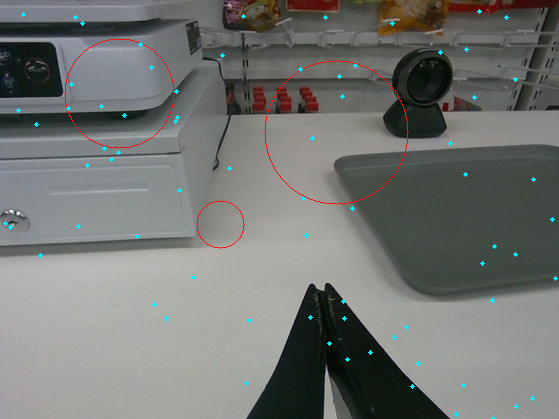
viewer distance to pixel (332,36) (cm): 104.9
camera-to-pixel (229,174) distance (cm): 47.9
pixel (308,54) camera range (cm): 108.7
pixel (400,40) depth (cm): 105.8
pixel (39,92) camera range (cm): 25.5
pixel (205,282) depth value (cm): 29.5
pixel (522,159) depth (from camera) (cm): 50.4
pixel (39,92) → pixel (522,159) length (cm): 57.7
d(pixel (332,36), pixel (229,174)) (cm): 77.8
